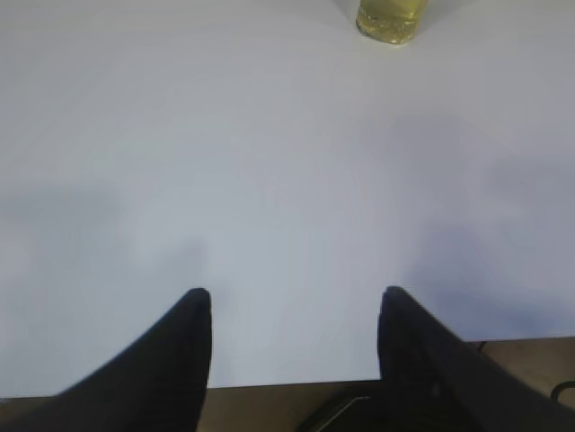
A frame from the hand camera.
How far does pixel (66, 85) lie from the point of view of this shot?
Options: 0.131 m | 0.075 m | 0.403 m | 0.230 m
Answer: 0.403 m
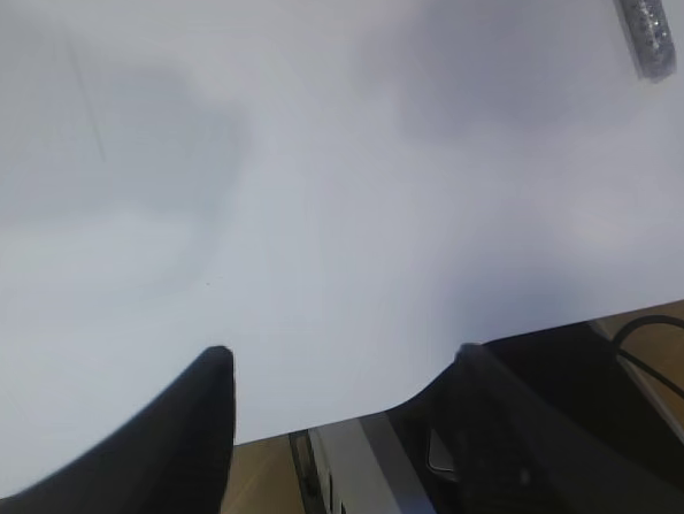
How far does pixel (348, 266) lie from the point of view of this shot?
Options: 0.149 m | 0.257 m | 0.087 m | 0.443 m
Answer: 0.257 m
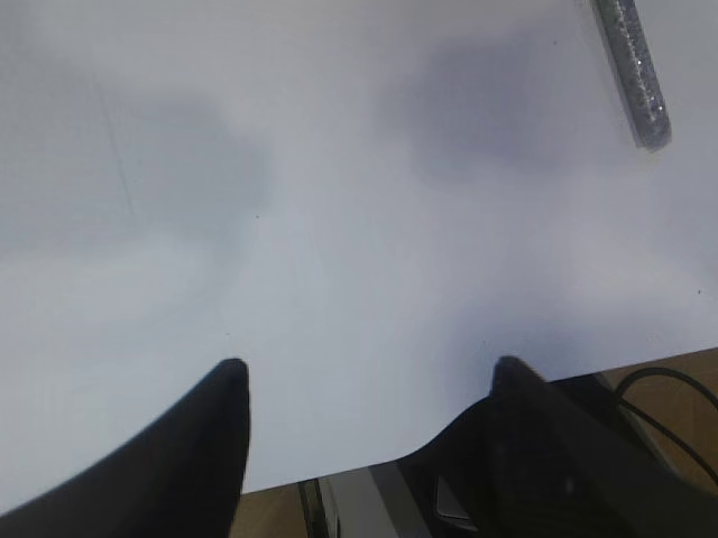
How far does pixel (236, 139) lie from the point of view of this shot?
Options: 0.384 m | 0.101 m | 0.157 m | 0.246 m
Answer: 0.246 m
